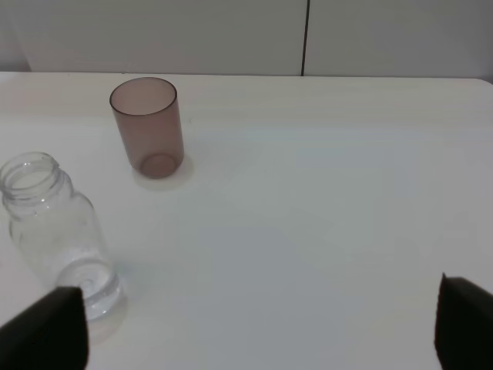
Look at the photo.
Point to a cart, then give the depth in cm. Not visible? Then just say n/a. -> n/a
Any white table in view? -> Yes.
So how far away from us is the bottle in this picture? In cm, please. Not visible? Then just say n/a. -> Roughly 35.3 centimetres from the viewpoint.
